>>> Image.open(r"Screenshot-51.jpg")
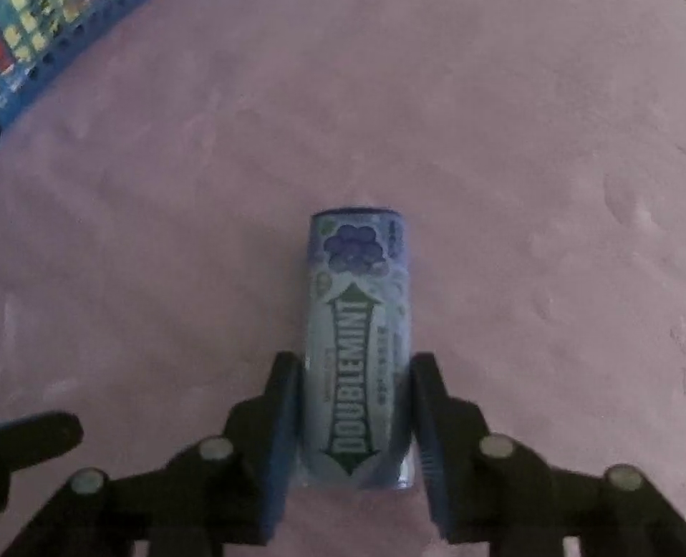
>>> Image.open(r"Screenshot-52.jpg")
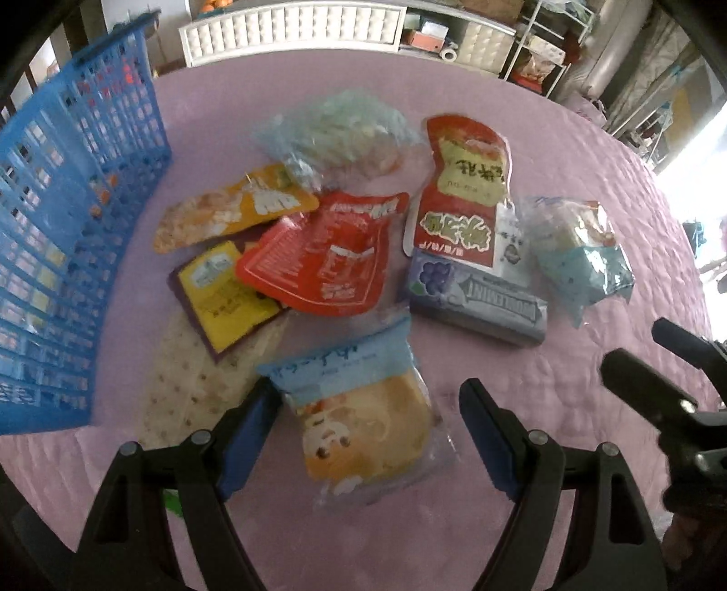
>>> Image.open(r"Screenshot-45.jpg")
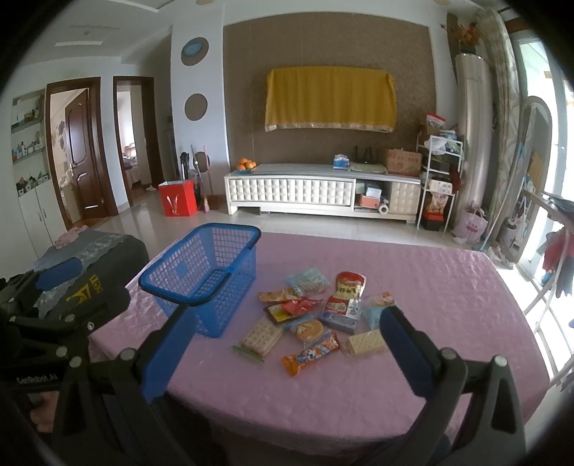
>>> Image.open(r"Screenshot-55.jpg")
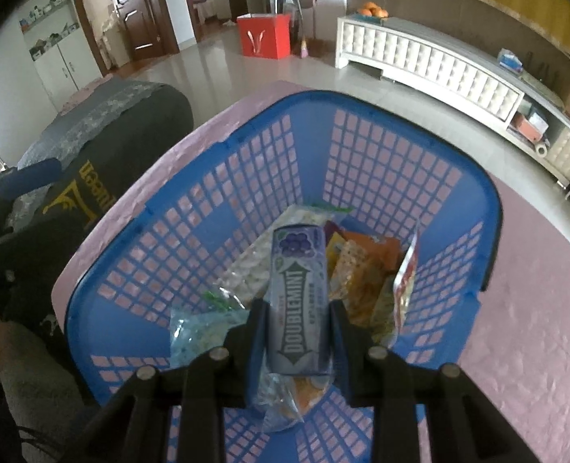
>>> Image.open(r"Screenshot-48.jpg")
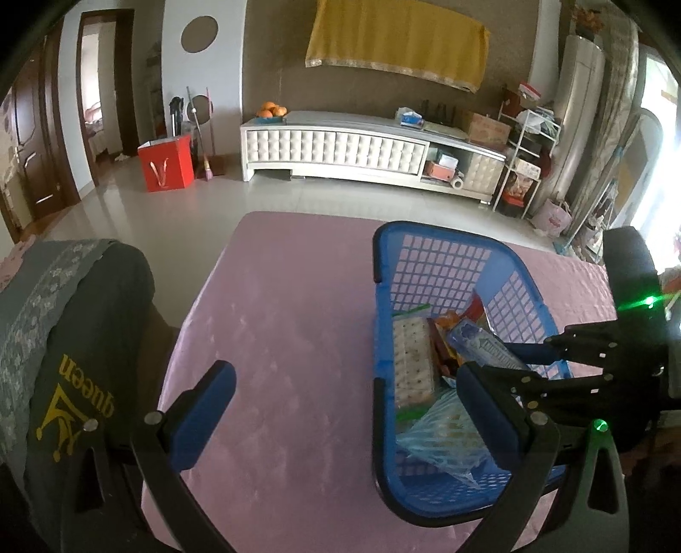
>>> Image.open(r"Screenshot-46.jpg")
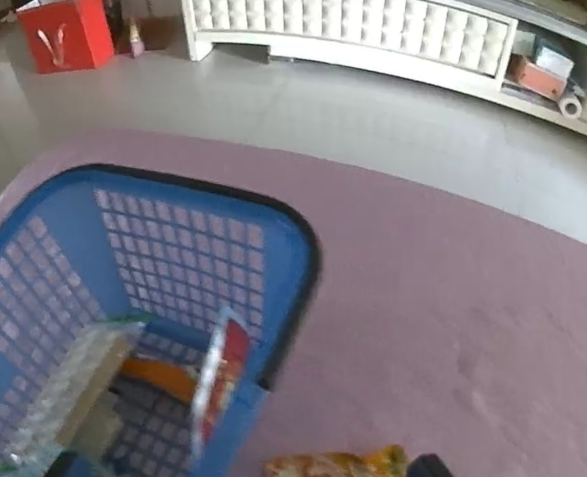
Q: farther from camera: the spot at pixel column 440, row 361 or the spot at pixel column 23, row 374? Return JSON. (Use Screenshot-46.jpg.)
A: {"value": "spot at pixel column 440, row 361"}
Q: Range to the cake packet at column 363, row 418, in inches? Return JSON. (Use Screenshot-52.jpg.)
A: {"value_in": 3.8}
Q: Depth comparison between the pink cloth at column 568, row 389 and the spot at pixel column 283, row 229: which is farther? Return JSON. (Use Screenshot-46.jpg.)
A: {"value": "pink cloth at column 568, row 389"}
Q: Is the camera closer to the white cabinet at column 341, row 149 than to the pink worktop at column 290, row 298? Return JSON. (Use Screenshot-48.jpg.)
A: {"value": false}
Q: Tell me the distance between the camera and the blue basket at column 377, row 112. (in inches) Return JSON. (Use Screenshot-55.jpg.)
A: {"value_in": 6.6}
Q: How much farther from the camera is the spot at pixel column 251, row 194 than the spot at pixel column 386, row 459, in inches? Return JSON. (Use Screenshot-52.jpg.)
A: {"value_in": 1.7}
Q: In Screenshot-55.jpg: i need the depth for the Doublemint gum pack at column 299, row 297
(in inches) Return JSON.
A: {"value_in": 4.5}
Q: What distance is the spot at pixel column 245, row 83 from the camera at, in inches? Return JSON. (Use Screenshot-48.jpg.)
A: {"value_in": 52.8}
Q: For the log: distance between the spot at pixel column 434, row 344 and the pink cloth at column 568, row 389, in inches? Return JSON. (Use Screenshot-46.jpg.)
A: {"value_in": 4.9}
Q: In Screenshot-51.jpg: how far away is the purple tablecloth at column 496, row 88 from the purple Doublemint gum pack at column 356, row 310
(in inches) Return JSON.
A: {"value_in": 5.2}
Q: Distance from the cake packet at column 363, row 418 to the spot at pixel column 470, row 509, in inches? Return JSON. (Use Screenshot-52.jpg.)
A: {"value_in": 3.2}
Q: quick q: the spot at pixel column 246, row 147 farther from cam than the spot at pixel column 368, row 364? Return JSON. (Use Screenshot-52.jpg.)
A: {"value": true}
